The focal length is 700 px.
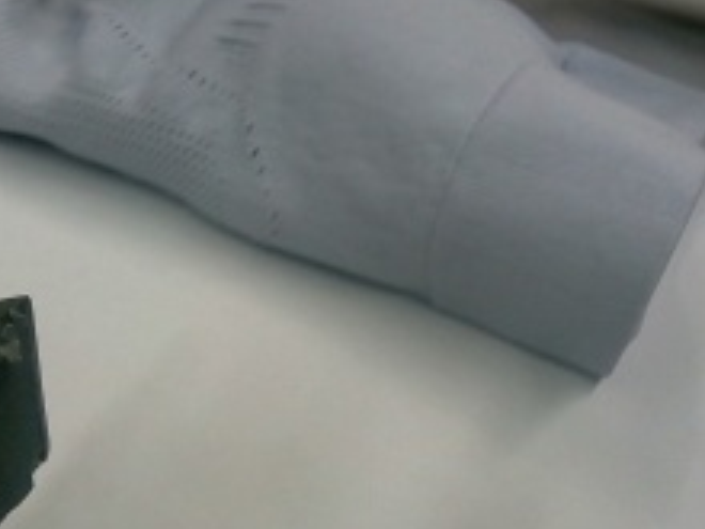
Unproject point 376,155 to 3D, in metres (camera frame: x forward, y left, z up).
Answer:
(0.202, -0.007, 0.031)

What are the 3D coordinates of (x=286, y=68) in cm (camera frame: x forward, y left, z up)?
(21.0, 2.0, 5.8)

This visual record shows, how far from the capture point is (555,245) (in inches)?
7.45

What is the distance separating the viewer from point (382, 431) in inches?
7.34

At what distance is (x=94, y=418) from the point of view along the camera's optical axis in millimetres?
184

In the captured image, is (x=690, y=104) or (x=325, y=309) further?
(x=690, y=104)

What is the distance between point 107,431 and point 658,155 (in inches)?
6.46

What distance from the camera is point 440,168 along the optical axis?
197 millimetres

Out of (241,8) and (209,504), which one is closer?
(209,504)

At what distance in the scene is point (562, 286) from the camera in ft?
0.622

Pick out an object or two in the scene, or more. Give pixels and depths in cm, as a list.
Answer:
- garment (331, 126): 20.5 cm

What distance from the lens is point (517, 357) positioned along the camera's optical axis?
0.673ft

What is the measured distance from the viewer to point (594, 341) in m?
0.191

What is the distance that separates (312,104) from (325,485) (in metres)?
0.108

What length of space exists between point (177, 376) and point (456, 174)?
3.80 inches

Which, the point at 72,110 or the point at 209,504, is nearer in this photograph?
the point at 209,504

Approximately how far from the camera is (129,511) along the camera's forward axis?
0.548 feet

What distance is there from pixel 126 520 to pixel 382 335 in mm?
88
